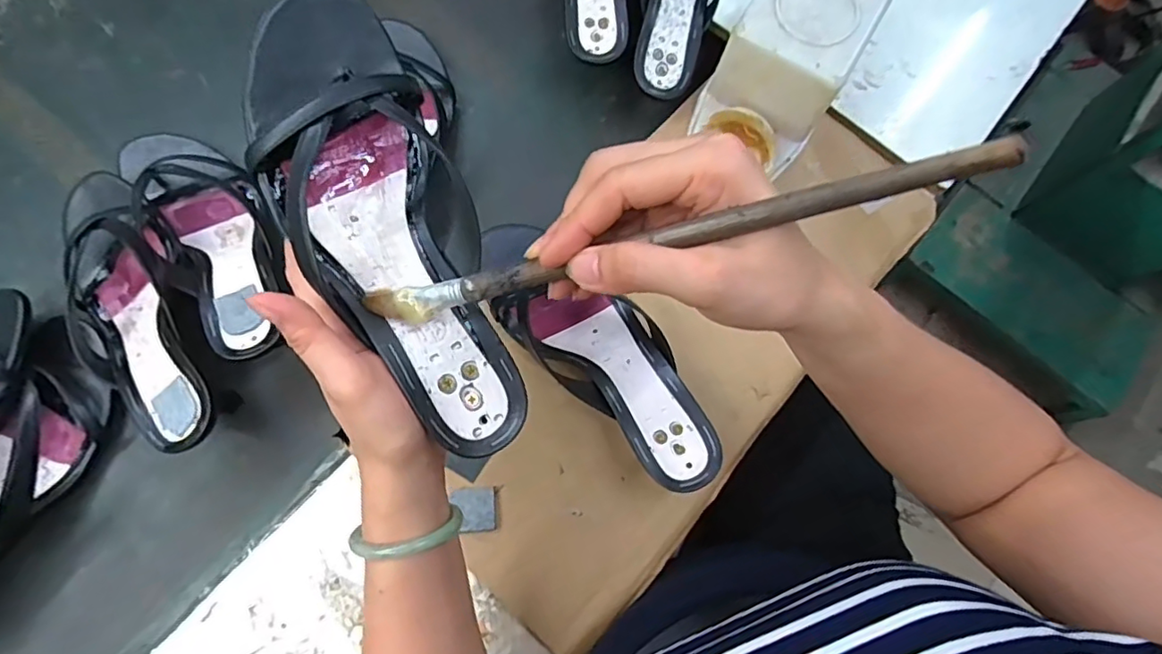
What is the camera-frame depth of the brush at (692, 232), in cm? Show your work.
Opposite edges: (374, 311), (1026, 154)
Actual size across the view ~ 27.6 cm
Size in pixels = sqrt((1026 - 374)**2 + (311 - 154)**2) = 671 px
Focal length ~ 590 px
Distance from the camera = focal length * actual size / size in pixels = 590 * 27.6 / 671 = 24.3 cm
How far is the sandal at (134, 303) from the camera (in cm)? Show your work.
Opposite edges: (74, 186), (176, 453)
Actual size across the view ~ 22.2 cm
Size in pixels = sqrt((176 - 74)**2 + (453 - 186)**2) = 286 px
Distance from the camera = focal length * actual size / size in pixels = 590 * 22.2 / 286 = 45.8 cm
